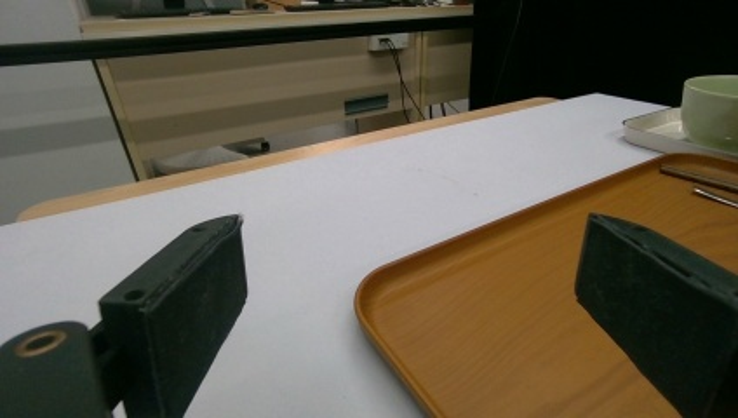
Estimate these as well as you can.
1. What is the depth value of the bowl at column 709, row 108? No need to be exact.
About 35 centimeters from the camera.
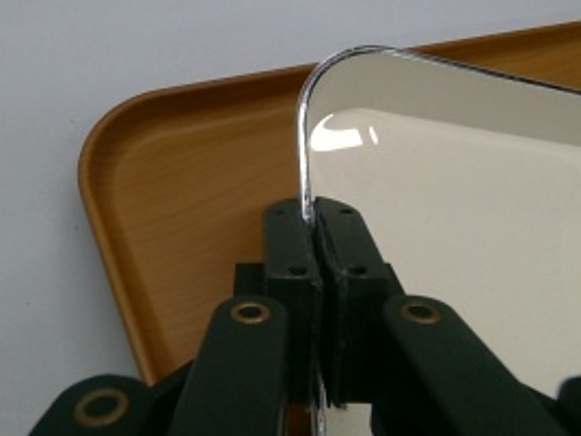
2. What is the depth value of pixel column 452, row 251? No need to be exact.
About 16 centimeters from the camera.
